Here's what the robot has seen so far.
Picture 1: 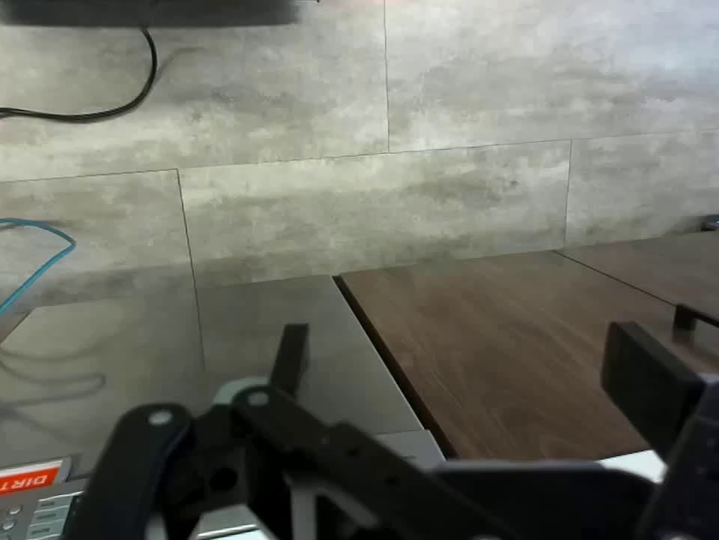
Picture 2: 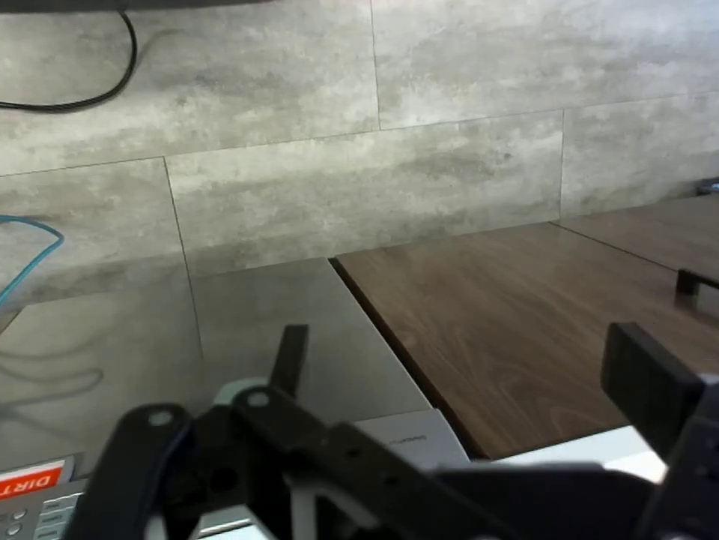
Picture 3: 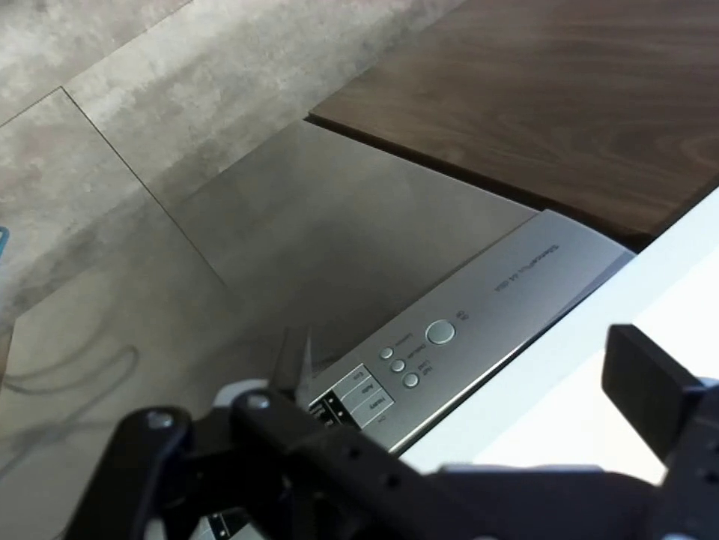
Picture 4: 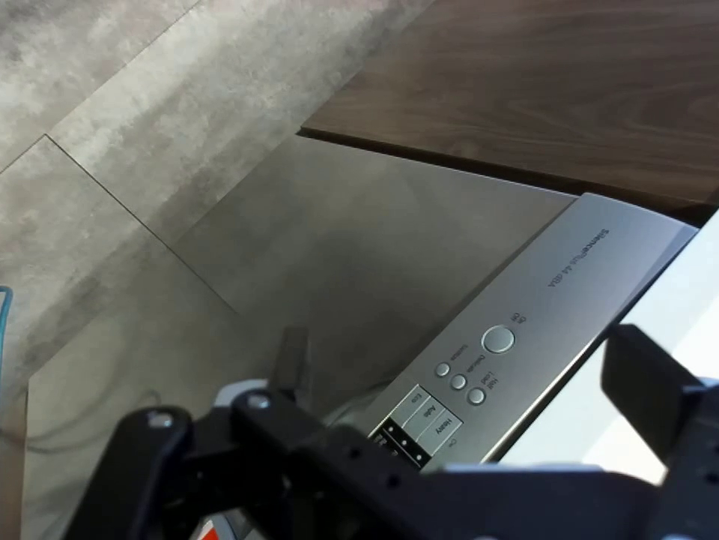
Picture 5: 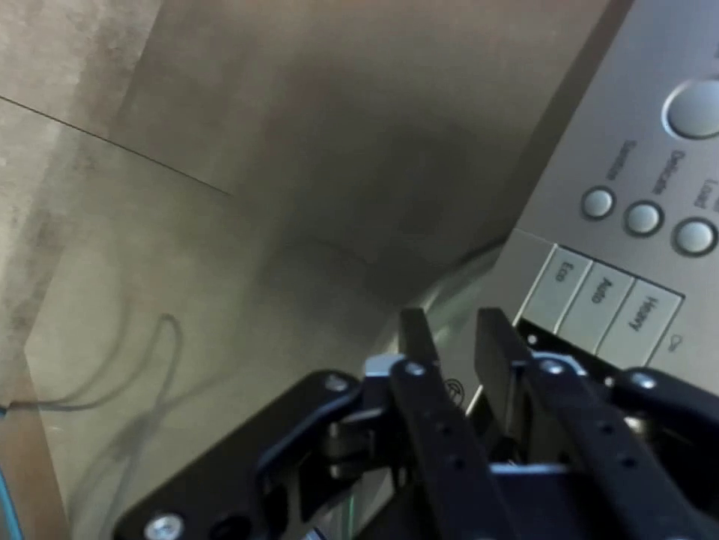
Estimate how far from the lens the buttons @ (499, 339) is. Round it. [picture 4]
The depth is 15 in.
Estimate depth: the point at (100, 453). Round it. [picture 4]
Depth: 23 in.
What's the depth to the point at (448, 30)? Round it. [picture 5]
Roughly 12 in.
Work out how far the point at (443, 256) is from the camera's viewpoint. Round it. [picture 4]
19 in or so.
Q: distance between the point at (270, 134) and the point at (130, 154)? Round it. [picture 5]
About 11 in.
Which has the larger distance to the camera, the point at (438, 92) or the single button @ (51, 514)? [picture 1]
I'd go with the point at (438, 92).
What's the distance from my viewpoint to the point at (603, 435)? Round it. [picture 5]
4 in, roughly.
